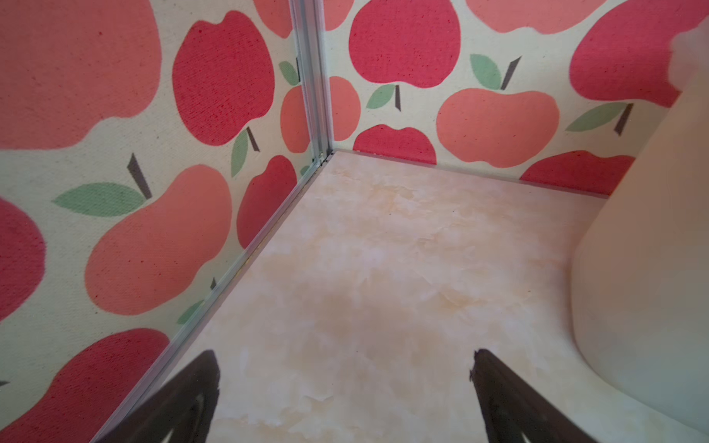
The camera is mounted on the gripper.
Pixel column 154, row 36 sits 25.9 cm from the camera.
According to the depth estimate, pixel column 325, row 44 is 46.3 cm from the camera.
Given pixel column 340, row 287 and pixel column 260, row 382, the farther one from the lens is pixel column 340, row 287.
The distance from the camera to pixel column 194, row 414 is 8.1 cm.
